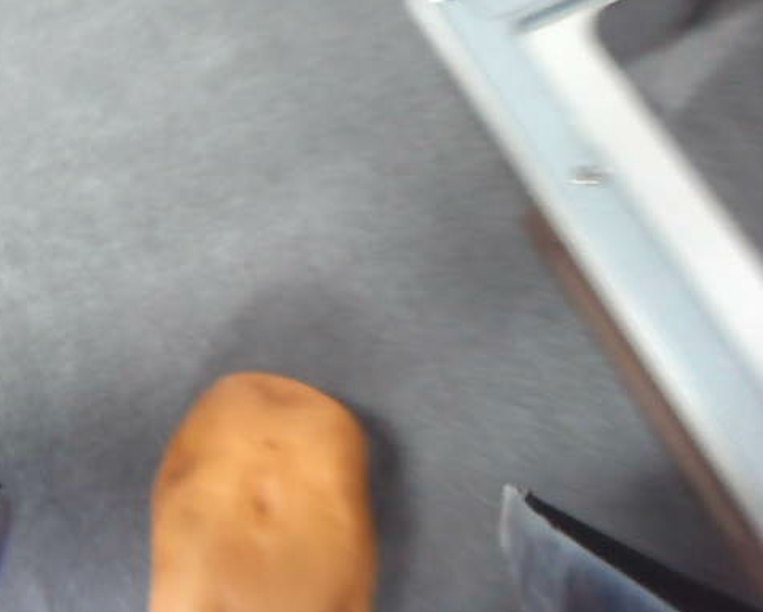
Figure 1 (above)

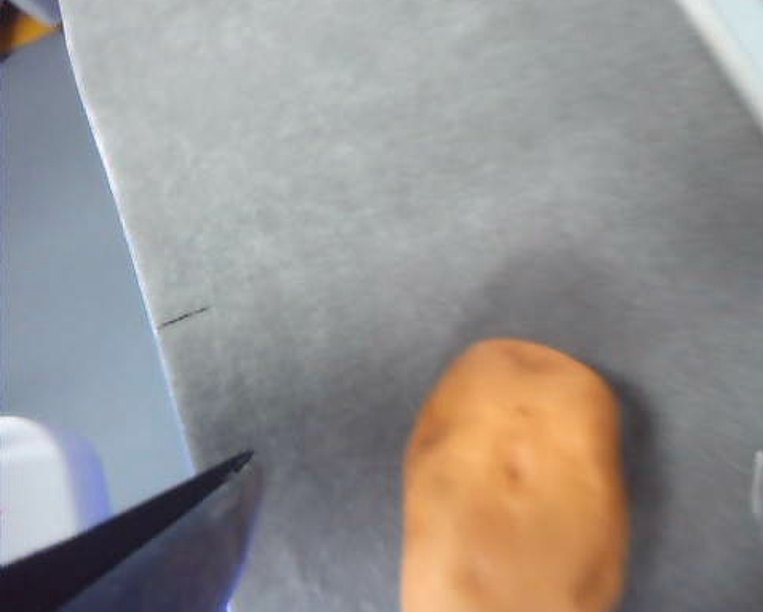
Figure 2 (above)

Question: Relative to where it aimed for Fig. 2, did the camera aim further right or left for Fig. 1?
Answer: right

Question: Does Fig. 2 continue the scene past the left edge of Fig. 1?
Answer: yes

